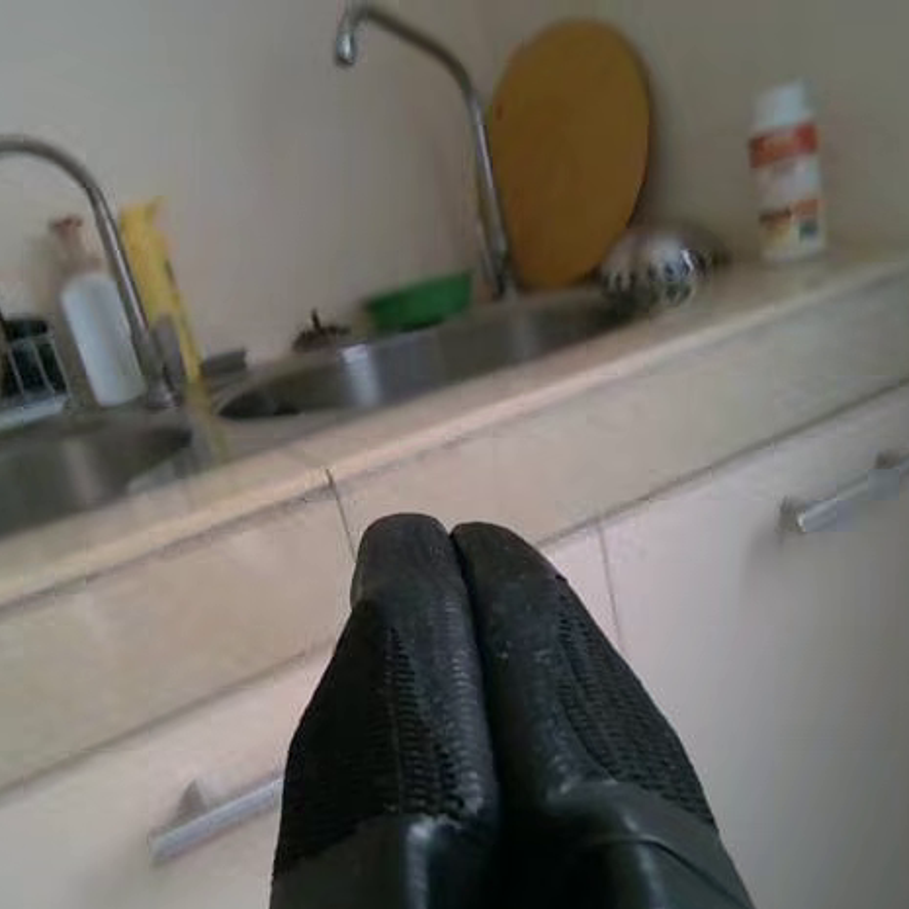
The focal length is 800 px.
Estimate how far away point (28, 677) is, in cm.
31.5
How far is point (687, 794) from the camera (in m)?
0.063
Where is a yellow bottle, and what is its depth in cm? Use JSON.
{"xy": [145, 243], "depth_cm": 80.3}
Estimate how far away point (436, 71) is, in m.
0.954
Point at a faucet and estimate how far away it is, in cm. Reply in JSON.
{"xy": [348, 49], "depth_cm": 75.0}
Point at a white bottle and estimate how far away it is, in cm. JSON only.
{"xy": [92, 303], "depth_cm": 76.8}
